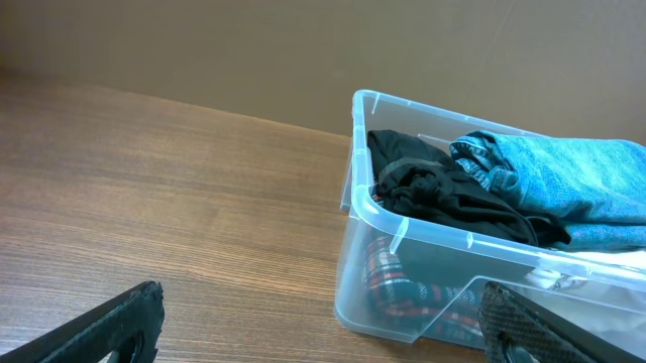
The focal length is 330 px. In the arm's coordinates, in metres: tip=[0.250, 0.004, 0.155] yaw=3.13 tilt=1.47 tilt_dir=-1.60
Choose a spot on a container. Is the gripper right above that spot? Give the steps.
Container: at (396, 304)
Going straight down, the gripper lands: below the image
Error right in the image: about 0.083 m
Error up in the image: about 0.099 m
Image right, in the arm's axes = (cos(yaw), sin(yaw)) = (cos(3.13), sin(3.13)) = (-1.000, 0.012)
Image up, in the arm's axes = (-sin(yaw), cos(yaw)) = (-0.012, -1.000)
Move = error right * image right + error up * image up = 0.083 * (-1.000, 0.012) + 0.099 * (-0.012, -1.000) = (-0.084, -0.098) m
New position = tip + move = (0.250, 0.004) + (-0.084, -0.098) = (0.166, -0.094) m
Length of the move = sqrt((-0.084)^2 + (-0.098)^2) = 0.129 m
Lined up (within 0.02 m)? 0.129 >= 0.02, so no
